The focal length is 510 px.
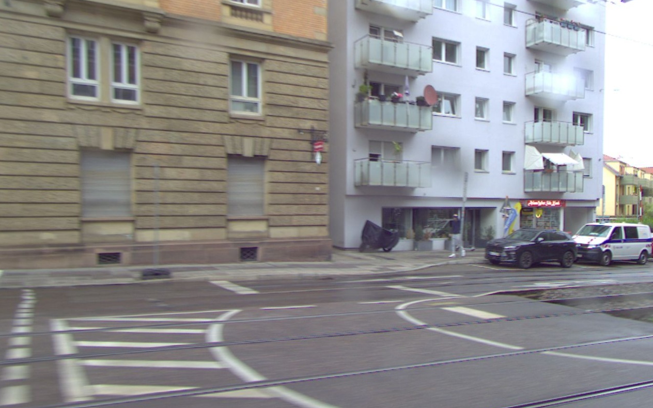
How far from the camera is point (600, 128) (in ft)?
108

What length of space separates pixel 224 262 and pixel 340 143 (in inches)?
393

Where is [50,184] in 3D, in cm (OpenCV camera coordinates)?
(-805, -54, 1529)

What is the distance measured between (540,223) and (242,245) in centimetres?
2074

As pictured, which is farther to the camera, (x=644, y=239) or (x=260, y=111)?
(x=644, y=239)

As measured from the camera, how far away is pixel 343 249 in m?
22.8

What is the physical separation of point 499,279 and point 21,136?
14040mm

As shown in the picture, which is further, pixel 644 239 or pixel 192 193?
pixel 644 239

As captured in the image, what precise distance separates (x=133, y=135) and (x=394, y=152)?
43.6ft

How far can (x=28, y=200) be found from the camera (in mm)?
15045

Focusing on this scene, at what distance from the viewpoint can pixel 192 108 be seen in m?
17.1

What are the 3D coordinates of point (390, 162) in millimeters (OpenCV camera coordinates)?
(3014, -1826, 23664)

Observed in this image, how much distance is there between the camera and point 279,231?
18604 millimetres

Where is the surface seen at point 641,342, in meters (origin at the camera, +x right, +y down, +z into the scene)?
(4.21, 1.77, 6.56)

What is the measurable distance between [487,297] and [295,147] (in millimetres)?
10404

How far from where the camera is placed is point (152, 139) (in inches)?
651

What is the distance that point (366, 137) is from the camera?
2483 cm

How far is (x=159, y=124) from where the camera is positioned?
16.7 metres

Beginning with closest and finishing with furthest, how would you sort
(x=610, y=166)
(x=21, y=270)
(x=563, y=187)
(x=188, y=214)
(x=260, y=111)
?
(x=21, y=270) < (x=188, y=214) < (x=260, y=111) < (x=563, y=187) < (x=610, y=166)

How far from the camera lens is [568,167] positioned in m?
29.5

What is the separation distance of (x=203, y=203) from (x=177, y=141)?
6.90 feet

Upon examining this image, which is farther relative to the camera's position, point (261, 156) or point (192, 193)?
point (261, 156)

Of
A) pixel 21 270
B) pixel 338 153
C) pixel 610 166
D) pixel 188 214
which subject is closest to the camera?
pixel 21 270
